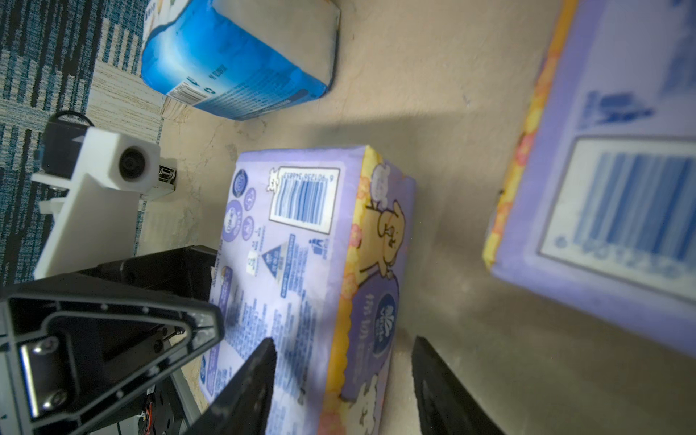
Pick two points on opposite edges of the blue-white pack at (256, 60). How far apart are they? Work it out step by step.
True size: about 14.5 cm
Edge pixels: (142, 60), (334, 60)
Size in pixels = 334 - 142 = 192 px
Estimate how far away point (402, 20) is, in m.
0.15
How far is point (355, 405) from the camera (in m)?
0.10
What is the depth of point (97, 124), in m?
0.47
